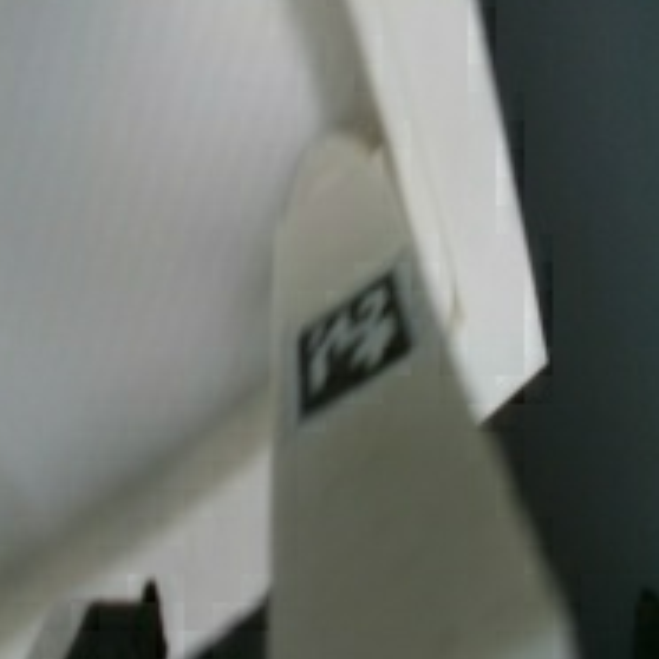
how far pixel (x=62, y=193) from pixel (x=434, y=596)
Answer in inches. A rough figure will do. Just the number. 6
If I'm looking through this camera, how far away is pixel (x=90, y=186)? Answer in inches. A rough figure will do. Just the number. 7
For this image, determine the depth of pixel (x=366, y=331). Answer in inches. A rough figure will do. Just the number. 4
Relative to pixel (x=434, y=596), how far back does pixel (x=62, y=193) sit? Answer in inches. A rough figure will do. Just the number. 4
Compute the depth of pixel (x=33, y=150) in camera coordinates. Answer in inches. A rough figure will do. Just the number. 7
